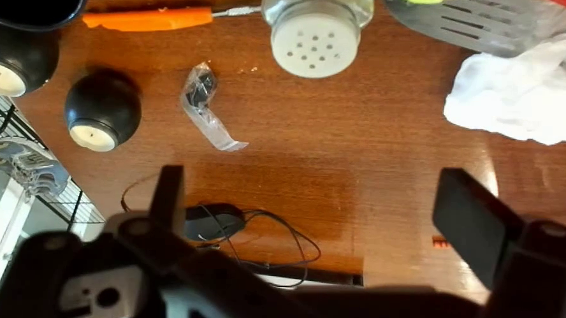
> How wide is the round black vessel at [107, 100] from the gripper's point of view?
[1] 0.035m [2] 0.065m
2
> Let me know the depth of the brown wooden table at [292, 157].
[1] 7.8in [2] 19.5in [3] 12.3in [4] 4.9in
2
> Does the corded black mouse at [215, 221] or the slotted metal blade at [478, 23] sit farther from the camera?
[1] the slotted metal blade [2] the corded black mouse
2
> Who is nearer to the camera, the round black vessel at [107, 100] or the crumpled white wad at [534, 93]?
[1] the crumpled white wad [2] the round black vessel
1
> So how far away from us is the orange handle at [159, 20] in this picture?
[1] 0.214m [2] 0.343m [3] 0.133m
2
